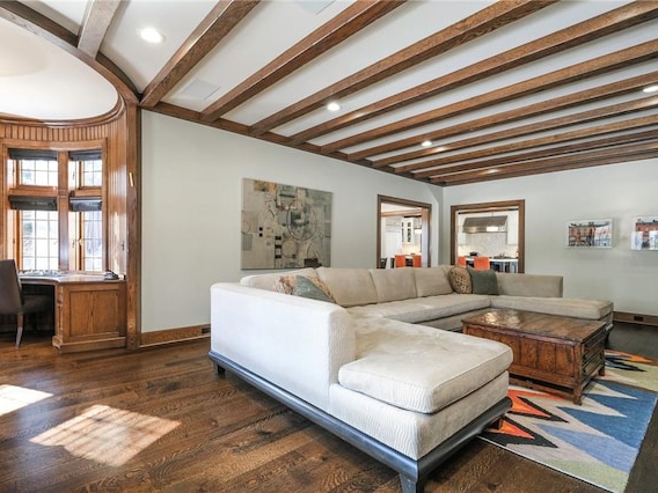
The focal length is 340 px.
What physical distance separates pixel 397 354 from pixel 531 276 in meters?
3.76

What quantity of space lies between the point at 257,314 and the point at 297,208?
2733 mm

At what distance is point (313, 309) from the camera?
1.86m

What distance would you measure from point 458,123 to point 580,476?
357 cm

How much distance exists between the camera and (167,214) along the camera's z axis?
3821 millimetres

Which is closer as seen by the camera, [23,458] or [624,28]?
[23,458]

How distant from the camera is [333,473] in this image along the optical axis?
163 cm

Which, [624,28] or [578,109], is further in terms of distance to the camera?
[578,109]

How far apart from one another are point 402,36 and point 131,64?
231cm

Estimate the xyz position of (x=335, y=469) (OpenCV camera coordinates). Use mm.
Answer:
(33, 1096, 1667)

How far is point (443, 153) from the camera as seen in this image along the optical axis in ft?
17.0

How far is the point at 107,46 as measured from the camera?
2.72m

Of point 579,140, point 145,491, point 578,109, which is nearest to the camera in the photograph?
point 145,491

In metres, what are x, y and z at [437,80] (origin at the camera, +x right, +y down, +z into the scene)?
(0.97, -1.49, 3.01)

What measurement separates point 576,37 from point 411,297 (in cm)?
303

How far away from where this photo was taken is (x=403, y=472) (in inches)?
57.2

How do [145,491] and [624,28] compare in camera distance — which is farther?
[624,28]

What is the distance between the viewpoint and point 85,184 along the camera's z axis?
4.65 m

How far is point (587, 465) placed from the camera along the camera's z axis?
1.67 meters

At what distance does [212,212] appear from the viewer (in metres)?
4.13

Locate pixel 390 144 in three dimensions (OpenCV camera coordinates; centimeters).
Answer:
(89, -146, 480)

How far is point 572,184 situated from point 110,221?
710 centimetres

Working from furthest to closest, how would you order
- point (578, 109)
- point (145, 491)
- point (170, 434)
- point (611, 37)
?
point (578, 109) > point (611, 37) > point (170, 434) > point (145, 491)
